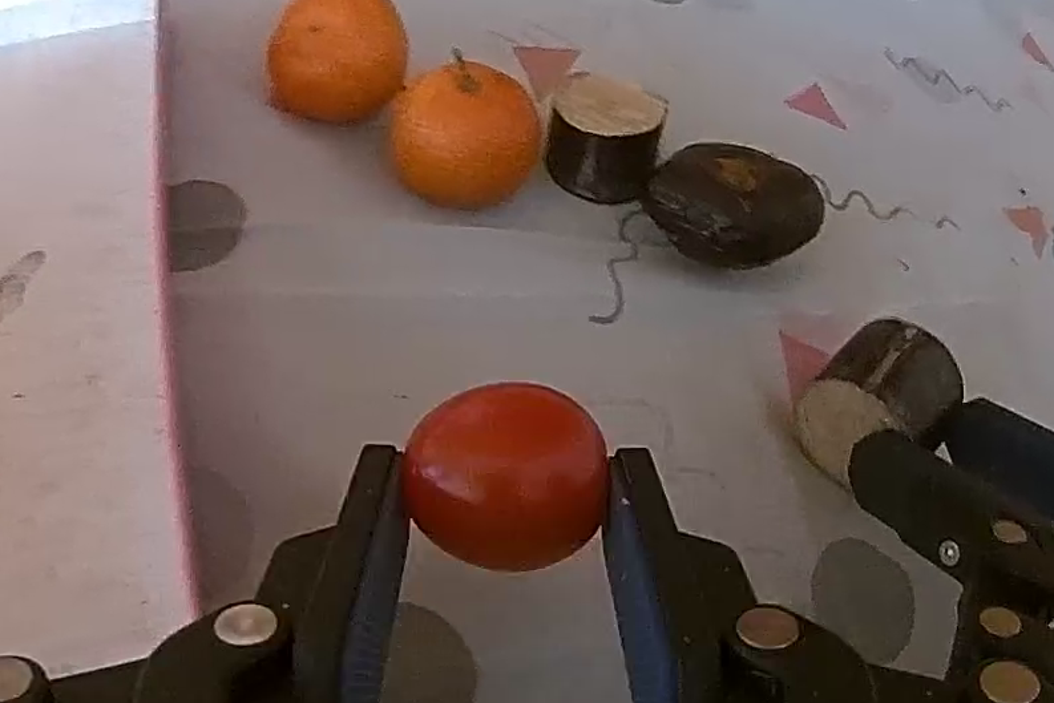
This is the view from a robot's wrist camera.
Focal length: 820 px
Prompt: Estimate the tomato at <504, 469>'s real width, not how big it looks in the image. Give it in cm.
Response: 3.0 centimetres

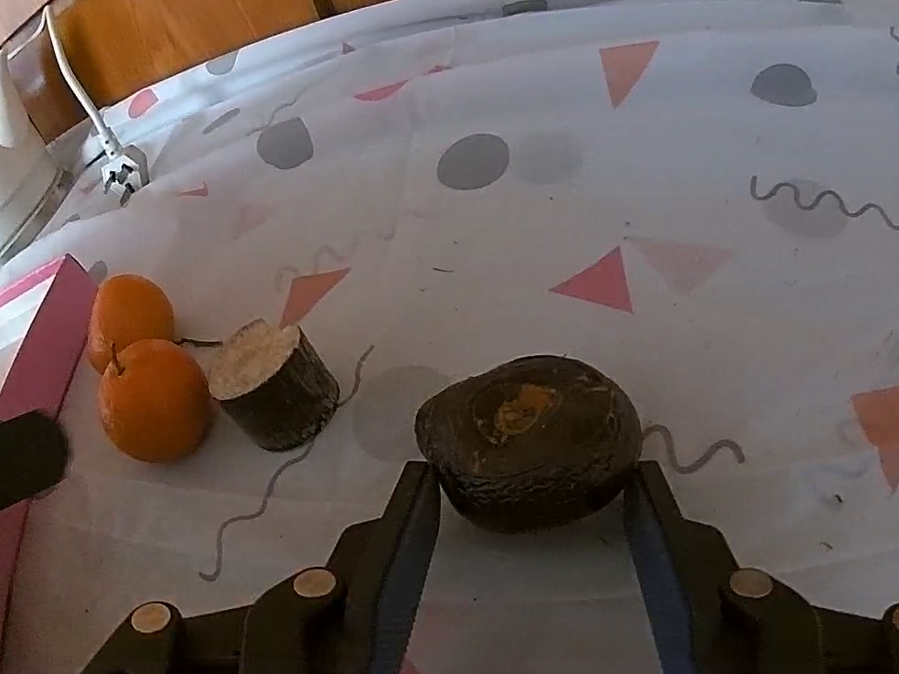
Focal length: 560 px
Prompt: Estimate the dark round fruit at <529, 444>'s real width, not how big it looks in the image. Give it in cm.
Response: 4.4 centimetres

